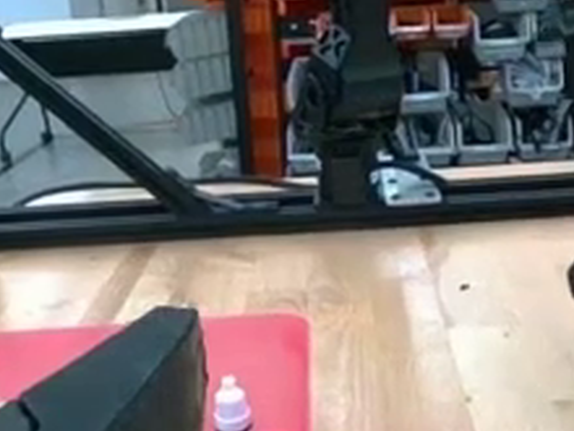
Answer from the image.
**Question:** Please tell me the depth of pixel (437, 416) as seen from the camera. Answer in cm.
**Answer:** Pixel (437, 416) sits about 45.8cm away.

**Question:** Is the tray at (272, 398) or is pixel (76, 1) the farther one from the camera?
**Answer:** Pixel (76, 1), by depth.

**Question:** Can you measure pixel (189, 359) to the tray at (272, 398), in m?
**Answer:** roughly 0.405m

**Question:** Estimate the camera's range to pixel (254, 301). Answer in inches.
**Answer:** It's roughly 24.8in from the lens.

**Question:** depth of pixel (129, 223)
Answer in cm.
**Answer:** It's about 81.8cm away.

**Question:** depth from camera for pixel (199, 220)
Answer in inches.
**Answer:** Estimated at 31.9in.

